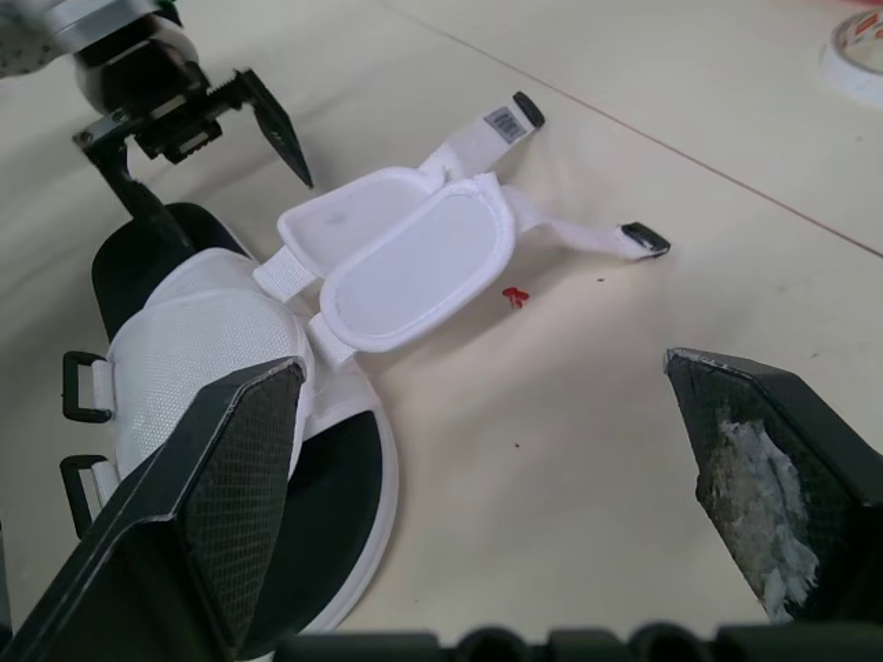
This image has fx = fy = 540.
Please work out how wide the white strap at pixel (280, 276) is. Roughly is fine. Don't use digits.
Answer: Two centimetres.
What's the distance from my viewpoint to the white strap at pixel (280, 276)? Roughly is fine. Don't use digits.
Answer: Twenty-two centimetres.
